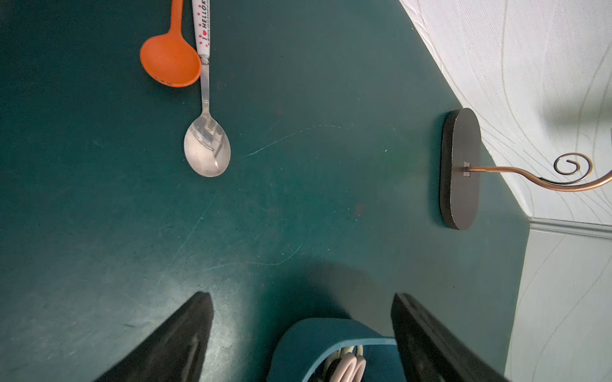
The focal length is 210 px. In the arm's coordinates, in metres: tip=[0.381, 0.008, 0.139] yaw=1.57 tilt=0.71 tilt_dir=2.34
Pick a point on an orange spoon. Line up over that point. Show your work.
Orange spoon: pixel (171, 59)
Spot straight below the gripper: (232, 243)
Error right in the picture ≈ -0.050 m
Error up in the picture ≈ 0.144 m
Picture right, in the arm's axes = (cos(yaw), sin(yaw)) = (cos(1.57), sin(1.57)) = (0.001, 1.000)
Picture up, in the arm's axes = (-sin(yaw), cos(yaw)) = (-1.000, 0.001)
Move = error right × picture right + error up × picture up = -0.050 × (0.001, 1.000) + 0.144 × (-1.000, 0.001) = (-0.144, -0.050) m
Target = tip + move = (0.381, 0.008) + (-0.144, -0.050) = (0.237, -0.042) m
Distance to move = √((-0.144)² + (-0.050)²) = 0.152 m
Lined up before moving (within 0.02 m)? 0.152 ≥ 0.02, so no
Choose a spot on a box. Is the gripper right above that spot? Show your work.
Box: pixel (318, 334)
Spot straight below the gripper: (232, 243)
Error right in the picture ≈ 0.068 m
Error up in the picture ≈ -0.082 m
Picture right, in the arm's axes = (cos(yaw), sin(yaw)) = (cos(1.57), sin(1.57)) = (0.001, 1.000)
Picture up, in the arm's axes = (-sin(yaw), cos(yaw)) = (-1.000, 0.001)
Move = error right × picture right + error up × picture up = 0.068 × (0.001, 1.000) + (-0.082) × (-1.000, 0.001) = (0.082, 0.068) m
Target = tip + move = (0.381, 0.008) + (0.082, 0.068) = (0.463, 0.076) m
Distance to move = √(0.082² + 0.068²) = 0.107 m
Lined up (within 0.02 m)? 0.107 ≥ 0.02, so no
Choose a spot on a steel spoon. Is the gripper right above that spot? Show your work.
Steel spoon: pixel (207, 149)
Spot straight below the gripper: (232, 243)
Error right in the picture ≈ -0.026 m
Error up in the picture ≈ 0.079 m
Picture right, in the arm's axes = (cos(yaw), sin(yaw)) = (cos(1.57), sin(1.57)) = (0.001, 1.000)
Picture up, in the arm's axes = (-sin(yaw), cos(yaw)) = (-1.000, 0.001)
Move = error right × picture right + error up × picture up = -0.026 × (0.001, 1.000) + 0.079 × (-1.000, 0.001) = (-0.079, -0.026) m
Target = tip + move = (0.381, 0.008) + (-0.079, -0.026) = (0.302, -0.018) m
Distance to move = √((-0.079)² + (-0.026)²) = 0.083 m
Lined up (within 0.02 m)? 0.083 ≥ 0.02, so no
